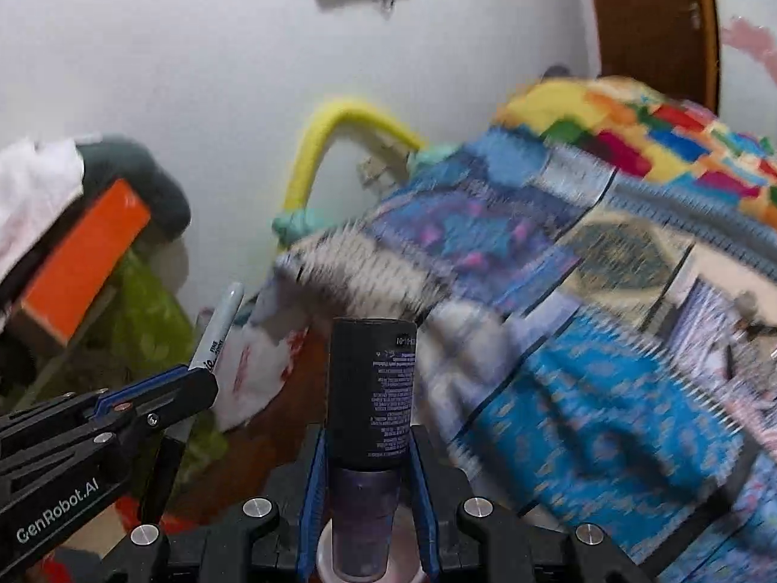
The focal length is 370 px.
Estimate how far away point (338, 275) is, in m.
0.470
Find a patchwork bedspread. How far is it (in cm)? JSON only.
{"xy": [636, 340], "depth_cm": 31.6}
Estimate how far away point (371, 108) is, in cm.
105.4
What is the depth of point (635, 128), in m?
0.537
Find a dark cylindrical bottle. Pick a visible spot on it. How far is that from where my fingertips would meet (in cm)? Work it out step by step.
Where the fingertips would meet: at (363, 448), depth ≈ 12.9 cm
Dark cylindrical bottle: at (373, 353), depth ≈ 10.3 cm
Ahead = object depth − fingertip depth = 10.3 − 12.9 = -2.6 cm
Right of the fingertips ≈ 0.2 cm
Down from the fingertips ≈ -3.5 cm
Distance = √(ahead² + right² + down²) = √((-2.6)² + 0.2² + (-3.5)²) = 4.4 cm
